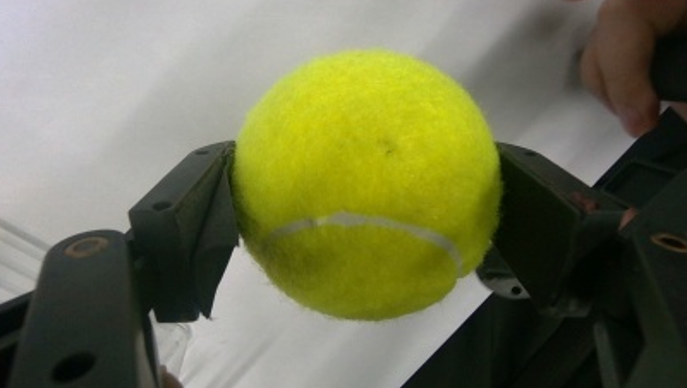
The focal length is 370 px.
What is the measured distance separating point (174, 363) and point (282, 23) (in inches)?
6.35

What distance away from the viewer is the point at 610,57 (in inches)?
7.81

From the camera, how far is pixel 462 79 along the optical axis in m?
0.198

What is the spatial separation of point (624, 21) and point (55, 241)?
0.289m

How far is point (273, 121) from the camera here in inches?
3.65

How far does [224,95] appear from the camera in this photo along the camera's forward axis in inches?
6.53

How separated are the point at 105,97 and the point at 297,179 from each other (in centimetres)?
11.7

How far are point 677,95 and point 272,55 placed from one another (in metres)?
0.213

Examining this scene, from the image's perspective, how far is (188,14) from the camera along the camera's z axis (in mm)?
161

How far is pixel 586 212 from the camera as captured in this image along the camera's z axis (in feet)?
0.249

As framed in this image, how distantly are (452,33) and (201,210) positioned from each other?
168mm

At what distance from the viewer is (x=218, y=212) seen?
93 millimetres

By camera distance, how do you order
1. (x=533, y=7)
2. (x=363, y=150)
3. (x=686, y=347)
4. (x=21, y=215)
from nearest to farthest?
(x=686, y=347)
(x=363, y=150)
(x=21, y=215)
(x=533, y=7)

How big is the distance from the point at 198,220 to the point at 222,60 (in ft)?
0.352

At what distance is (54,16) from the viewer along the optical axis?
0.484 ft

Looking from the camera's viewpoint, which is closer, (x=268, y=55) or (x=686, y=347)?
(x=686, y=347)

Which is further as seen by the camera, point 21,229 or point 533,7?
point 533,7

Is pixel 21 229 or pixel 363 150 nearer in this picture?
pixel 363 150

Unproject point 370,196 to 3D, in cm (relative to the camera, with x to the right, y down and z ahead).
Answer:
(0.6, 0.1, 8.2)

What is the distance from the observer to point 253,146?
0.095 meters

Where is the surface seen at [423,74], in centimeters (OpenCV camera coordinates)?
(2.1, -3.1, 9.6)

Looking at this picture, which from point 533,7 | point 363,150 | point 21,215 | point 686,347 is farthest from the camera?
point 533,7

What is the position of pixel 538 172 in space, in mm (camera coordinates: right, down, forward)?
(47, -5, 90)
